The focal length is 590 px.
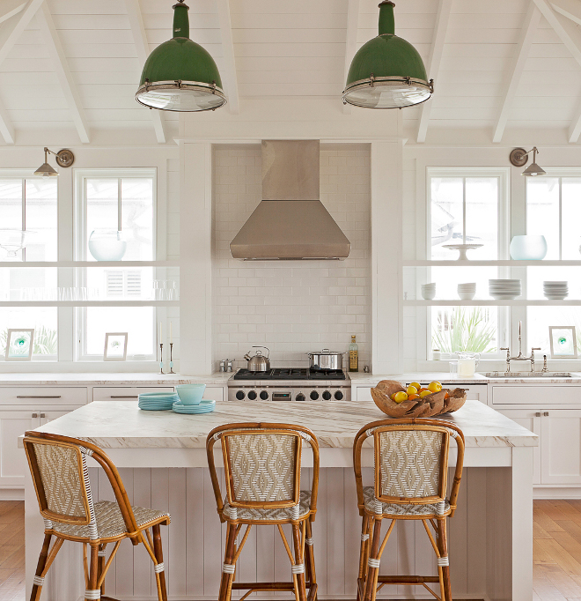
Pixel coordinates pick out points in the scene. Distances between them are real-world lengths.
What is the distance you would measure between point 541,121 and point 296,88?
2246mm

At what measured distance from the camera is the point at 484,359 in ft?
17.8

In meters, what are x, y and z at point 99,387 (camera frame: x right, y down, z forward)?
(-1.54, 0.70, 4.71)

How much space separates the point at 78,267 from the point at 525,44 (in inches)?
164

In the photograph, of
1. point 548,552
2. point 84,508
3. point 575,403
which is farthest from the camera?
point 575,403

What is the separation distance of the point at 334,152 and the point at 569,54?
2044mm

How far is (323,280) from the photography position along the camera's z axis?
5.37m

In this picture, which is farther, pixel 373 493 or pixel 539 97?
pixel 539 97

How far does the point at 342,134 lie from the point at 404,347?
200cm

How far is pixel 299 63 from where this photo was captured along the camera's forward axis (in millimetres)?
4754

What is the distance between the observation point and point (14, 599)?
10.3 ft

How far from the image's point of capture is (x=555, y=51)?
185 inches

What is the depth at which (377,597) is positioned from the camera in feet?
10.2

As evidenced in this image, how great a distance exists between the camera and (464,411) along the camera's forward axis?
3.14 metres

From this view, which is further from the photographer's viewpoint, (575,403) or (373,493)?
(575,403)

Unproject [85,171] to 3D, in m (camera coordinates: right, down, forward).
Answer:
(-1.91, -1.20, 5.45)

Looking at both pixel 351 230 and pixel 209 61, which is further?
pixel 351 230

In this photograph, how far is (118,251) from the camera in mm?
5223

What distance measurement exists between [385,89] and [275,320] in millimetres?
2985

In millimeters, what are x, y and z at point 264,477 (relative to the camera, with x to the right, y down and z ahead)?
(-106, 719, 2383)

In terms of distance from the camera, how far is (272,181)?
495 cm

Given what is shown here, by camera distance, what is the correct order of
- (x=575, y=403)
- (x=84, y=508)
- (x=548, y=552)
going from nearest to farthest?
(x=84, y=508), (x=548, y=552), (x=575, y=403)

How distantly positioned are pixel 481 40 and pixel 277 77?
1626mm
